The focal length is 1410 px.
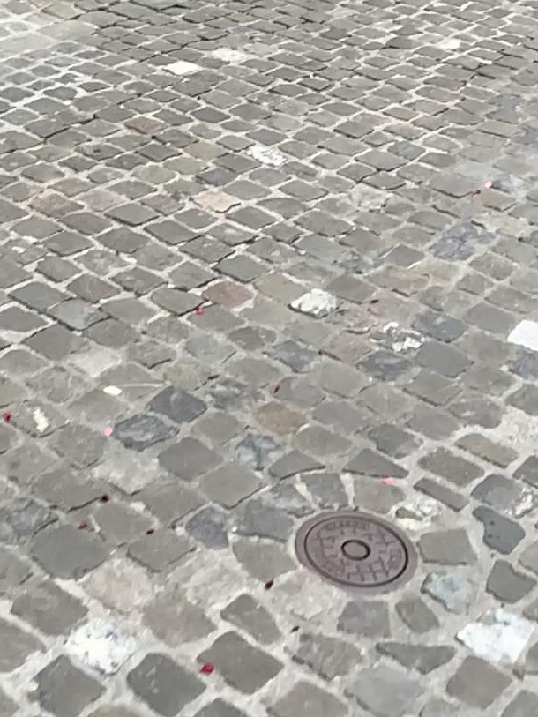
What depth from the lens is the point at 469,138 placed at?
3.72 metres

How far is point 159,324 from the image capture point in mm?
2790

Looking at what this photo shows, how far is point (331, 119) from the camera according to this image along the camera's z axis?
3.77 m

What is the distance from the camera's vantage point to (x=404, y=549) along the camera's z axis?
7.45ft

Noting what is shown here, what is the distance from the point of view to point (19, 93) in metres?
3.76

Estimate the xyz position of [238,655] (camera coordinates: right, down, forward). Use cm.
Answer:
(-4, 41, 204)

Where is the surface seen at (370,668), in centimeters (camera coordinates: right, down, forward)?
(14, 43, 204)

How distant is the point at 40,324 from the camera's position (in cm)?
275

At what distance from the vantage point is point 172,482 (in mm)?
2367

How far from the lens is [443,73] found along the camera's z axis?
4141mm

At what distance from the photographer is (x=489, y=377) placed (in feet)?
8.93
